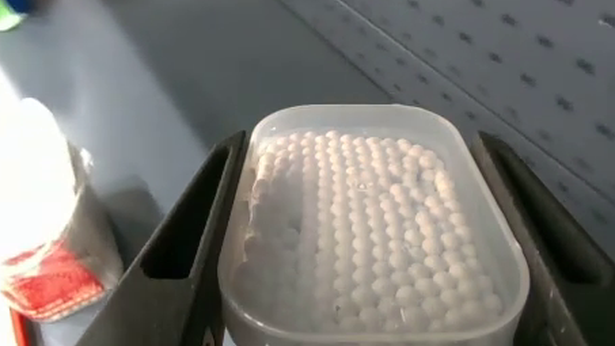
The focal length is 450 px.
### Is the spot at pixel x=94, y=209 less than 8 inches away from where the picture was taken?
no

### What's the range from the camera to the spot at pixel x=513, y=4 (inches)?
10.0

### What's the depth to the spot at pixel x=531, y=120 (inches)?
10.7

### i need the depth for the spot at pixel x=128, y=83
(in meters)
0.412

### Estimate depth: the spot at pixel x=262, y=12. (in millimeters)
489

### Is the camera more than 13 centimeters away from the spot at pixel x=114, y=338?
no

